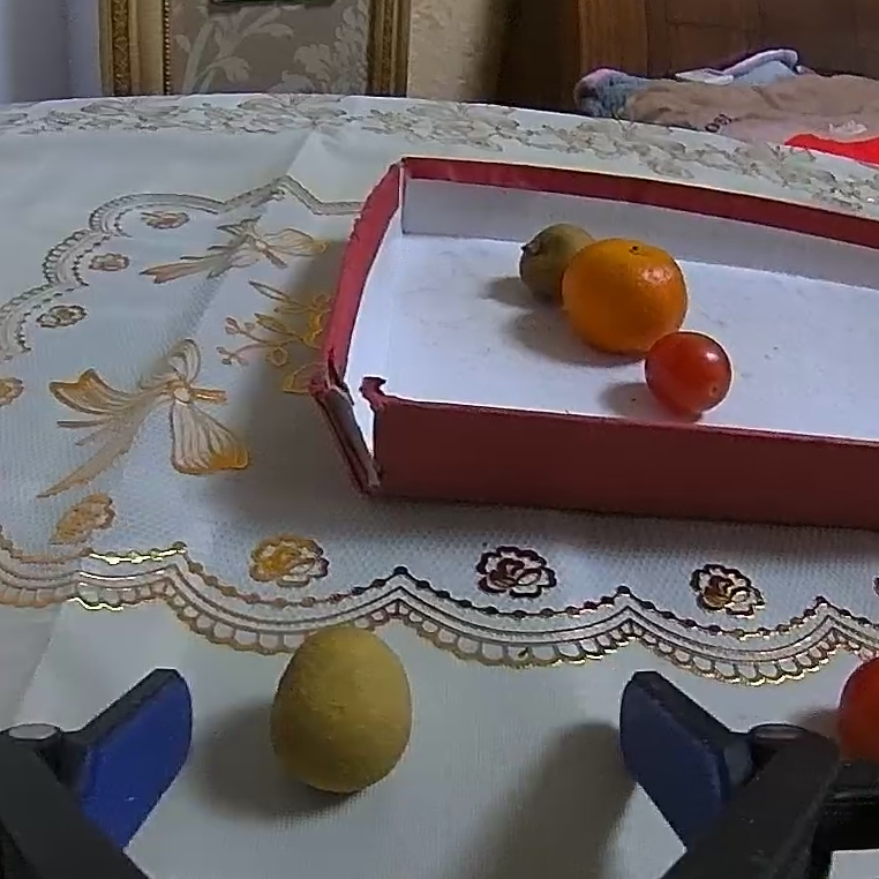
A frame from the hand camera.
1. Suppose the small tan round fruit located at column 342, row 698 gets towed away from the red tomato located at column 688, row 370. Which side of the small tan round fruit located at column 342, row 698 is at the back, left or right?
Right
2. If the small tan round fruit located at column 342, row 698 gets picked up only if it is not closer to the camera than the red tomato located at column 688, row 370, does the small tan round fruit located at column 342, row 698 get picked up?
No
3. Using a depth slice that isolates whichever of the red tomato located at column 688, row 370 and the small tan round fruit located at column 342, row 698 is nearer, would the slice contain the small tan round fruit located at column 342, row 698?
Yes
